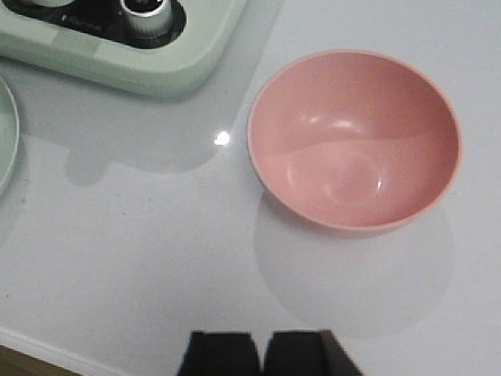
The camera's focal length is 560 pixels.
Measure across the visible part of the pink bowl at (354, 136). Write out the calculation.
True size ≈ 13.1 cm
Edges: (248, 140), (459, 140)
Size in the image = 459 − 248 = 211 px
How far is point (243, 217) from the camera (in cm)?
39.4
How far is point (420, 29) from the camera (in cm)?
46.6
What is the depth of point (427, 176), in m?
0.366
